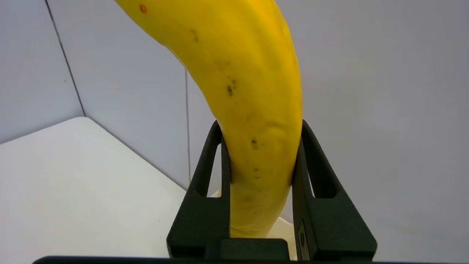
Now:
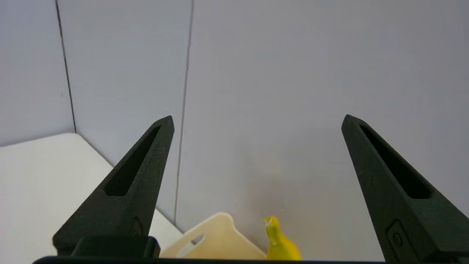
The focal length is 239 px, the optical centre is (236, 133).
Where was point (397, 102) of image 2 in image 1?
[392, 73]
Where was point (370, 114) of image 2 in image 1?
[366, 85]
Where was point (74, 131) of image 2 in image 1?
[83, 114]
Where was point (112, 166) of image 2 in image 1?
[125, 145]
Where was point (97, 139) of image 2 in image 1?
[106, 120]
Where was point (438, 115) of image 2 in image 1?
[430, 83]
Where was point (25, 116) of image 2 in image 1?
[33, 105]
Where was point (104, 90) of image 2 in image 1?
[105, 72]
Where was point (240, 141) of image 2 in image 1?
hidden
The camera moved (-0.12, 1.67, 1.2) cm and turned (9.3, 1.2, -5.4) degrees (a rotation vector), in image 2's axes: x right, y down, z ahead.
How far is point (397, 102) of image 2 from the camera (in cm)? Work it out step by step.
In image 1: (392, 73)
Lens distortion: small
With the camera's turn undone = (392, 73) rotated by (-9.3, -1.2, 5.4) degrees = (385, 127)
Parallax in y = 127 - 102 = 25 px
Pixels from centre = 127 - 133 = -6 px
Depth = (focal length * move down - pixels from centre * move ahead) / parallax = (239 * 1.67 - (-6) * 1.2) / 25 = (399.13 - (-7.2)) / 25 = 406.33 / 25 = 16.3 cm
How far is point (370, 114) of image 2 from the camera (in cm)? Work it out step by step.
In image 1: (366, 85)
Lens distortion: small
With the camera's turn undone = (366, 85) rotated by (-9.3, -1.2, 5.4) degrees = (360, 136)
Parallax in y = 136 - 114 = 22 px
Pixels from centre = 136 - 133 = 3 px
Depth = (focal length * move down - pixels from centre * move ahead) / parallax = (239 * 1.67 - 3 * 1.2) / 22 = (399.13 - 3.6) / 22 = 395.53 / 22 = 18.0 cm
